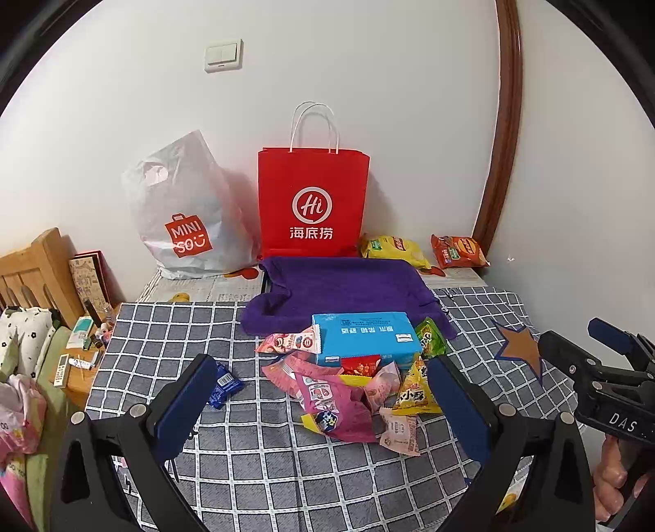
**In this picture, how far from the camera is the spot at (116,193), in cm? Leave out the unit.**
49.0

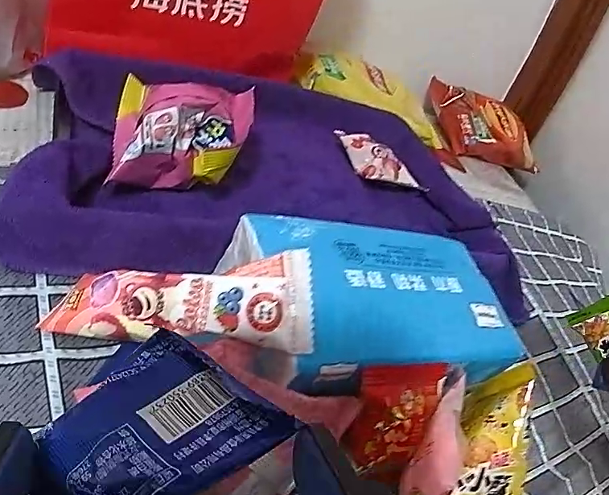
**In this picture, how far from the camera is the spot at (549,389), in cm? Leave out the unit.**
34.4

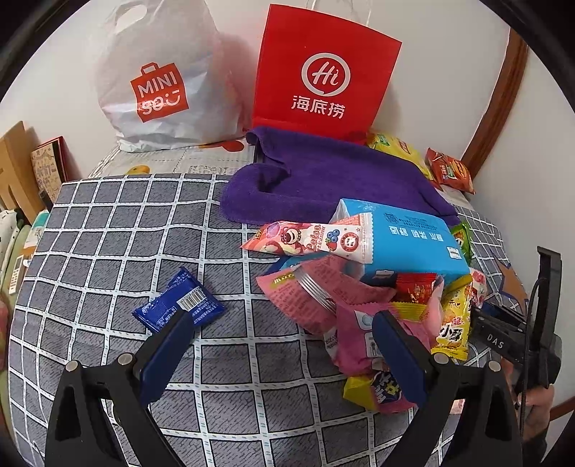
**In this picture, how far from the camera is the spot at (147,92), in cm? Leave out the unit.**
23.0

